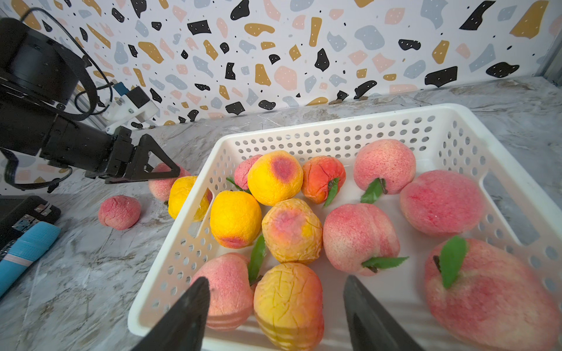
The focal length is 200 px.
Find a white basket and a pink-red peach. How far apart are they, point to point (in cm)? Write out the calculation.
White basket: at (449, 140), depth ≈ 25.0 cm
Pink-red peach: at (360, 237), depth ≈ 17.9 cm
Offset in the image plane ≈ 17.1 cm
Depth offset = 25.0 - 17.9 = 7.1 cm
Distance = √(offset in the image plane² + depth offset²) = √(17.1² + 7.1²) = 18.5 cm
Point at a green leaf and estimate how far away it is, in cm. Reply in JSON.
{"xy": [455, 249], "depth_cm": 14.3}
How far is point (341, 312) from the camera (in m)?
0.204
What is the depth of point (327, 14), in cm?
38.8
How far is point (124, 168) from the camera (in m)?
0.269
